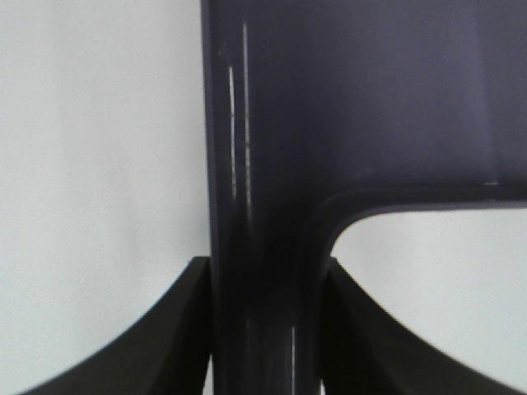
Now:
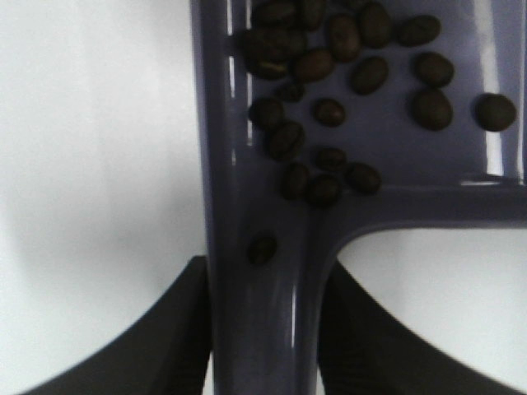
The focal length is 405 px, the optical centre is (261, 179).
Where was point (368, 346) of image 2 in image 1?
on the gripper
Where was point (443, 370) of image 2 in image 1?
on the gripper
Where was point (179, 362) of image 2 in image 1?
on the gripper
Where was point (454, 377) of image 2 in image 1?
on the gripper
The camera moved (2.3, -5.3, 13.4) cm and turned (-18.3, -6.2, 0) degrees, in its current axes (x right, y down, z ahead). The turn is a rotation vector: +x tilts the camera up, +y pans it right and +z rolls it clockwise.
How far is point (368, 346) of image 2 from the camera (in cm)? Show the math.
Same point in image 1: it moves with the camera, so can't triangulate
Depth ~ 7.4 cm
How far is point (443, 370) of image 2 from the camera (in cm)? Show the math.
Same point in image 1: it moves with the camera, so can't triangulate
Depth ~ 6.6 cm
